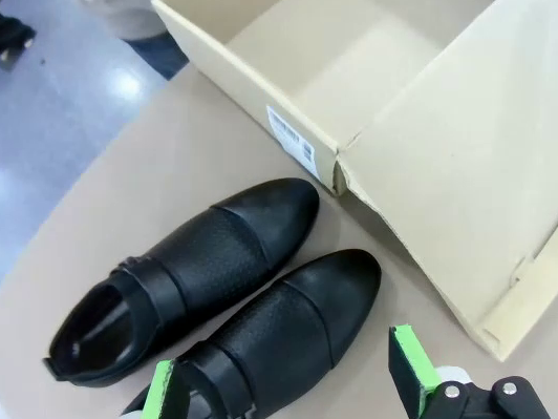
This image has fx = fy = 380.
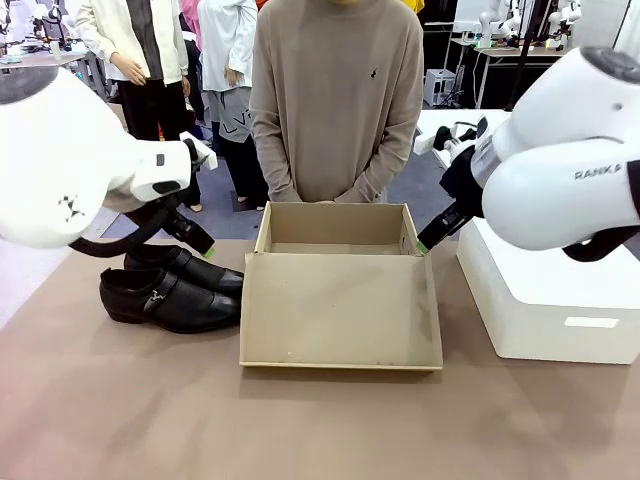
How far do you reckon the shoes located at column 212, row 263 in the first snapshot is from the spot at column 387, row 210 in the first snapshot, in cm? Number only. 14
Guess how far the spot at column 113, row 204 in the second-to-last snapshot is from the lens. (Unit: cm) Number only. 38
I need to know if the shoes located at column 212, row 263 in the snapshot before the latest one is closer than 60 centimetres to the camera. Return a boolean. true
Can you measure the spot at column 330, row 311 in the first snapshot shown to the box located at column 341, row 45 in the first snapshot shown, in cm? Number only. 27
